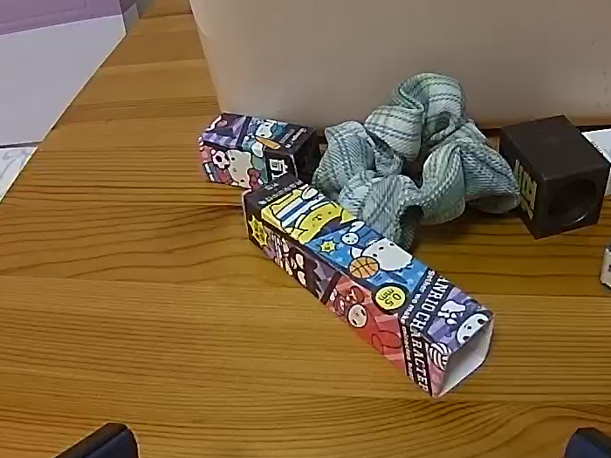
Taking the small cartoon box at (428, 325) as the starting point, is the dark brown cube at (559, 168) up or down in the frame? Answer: up
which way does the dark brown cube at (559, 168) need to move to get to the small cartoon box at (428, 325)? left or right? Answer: left
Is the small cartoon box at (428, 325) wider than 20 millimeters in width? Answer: yep
